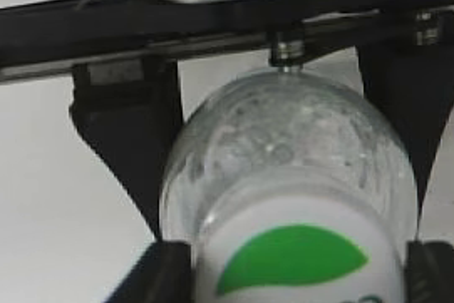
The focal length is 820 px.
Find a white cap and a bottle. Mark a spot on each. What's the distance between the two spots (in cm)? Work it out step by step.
White cap: at (299, 300), depth ≈ 10.9 cm
Bottle: at (288, 181), depth ≈ 11.5 cm
Gap in the image plane ≈ 1.5 cm
Depth gap = 11.5 - 10.9 = 0.6 cm
Distance = sqrt(gap in the image plane^2 + depth gap^2) = sqrt(1.5^2 + 0.6^2) = 1.6 cm
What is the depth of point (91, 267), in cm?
28.7
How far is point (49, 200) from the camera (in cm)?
28.6
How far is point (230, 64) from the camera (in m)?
0.281
